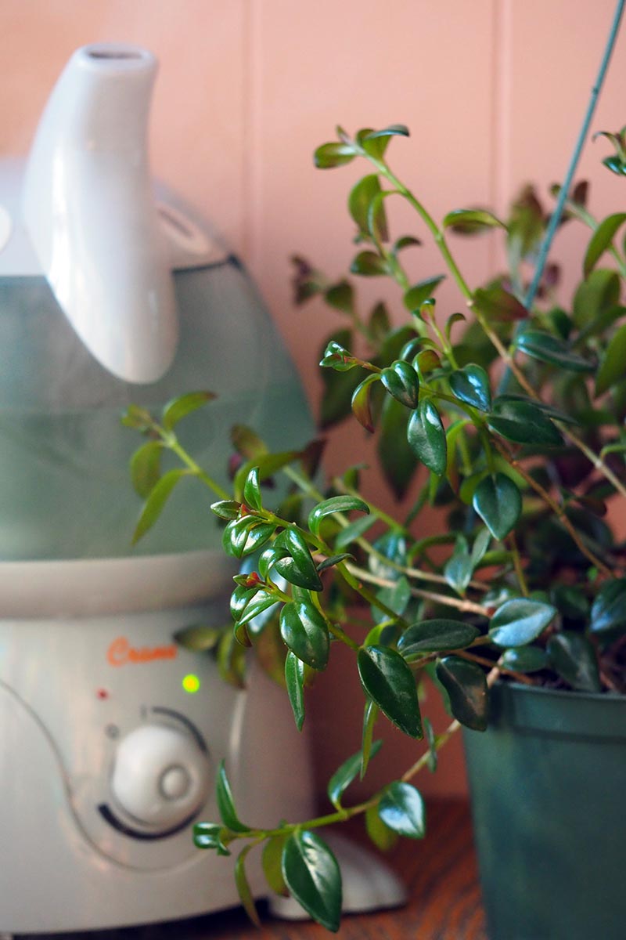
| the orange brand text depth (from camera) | 56 centimetres. |
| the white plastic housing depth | 55 centimetres. |
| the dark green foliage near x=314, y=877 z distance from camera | 47 centimetres. |
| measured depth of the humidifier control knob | 55 centimetres. |
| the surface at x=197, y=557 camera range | 56 centimetres. |
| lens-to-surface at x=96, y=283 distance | 55 centimetres. |
